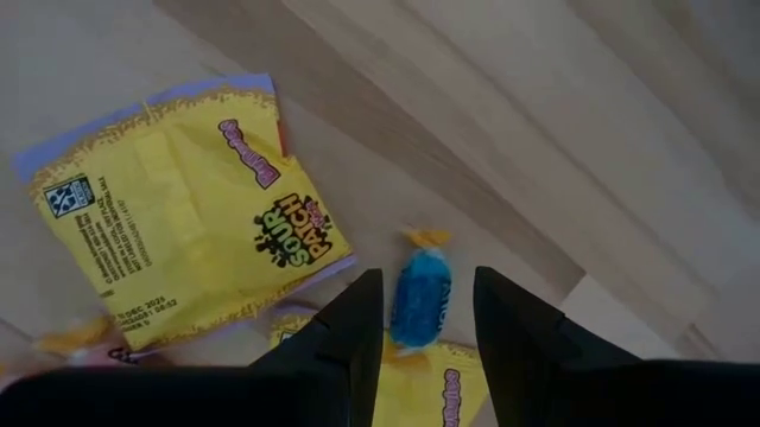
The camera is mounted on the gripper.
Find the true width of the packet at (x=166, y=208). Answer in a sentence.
I'd put it at 7.2 cm.
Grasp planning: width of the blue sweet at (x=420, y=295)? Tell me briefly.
Around 1.9 cm across.
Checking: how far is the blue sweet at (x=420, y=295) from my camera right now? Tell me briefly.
Looks like 13.1 cm.
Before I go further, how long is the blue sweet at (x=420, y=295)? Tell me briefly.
4.2 cm or so.
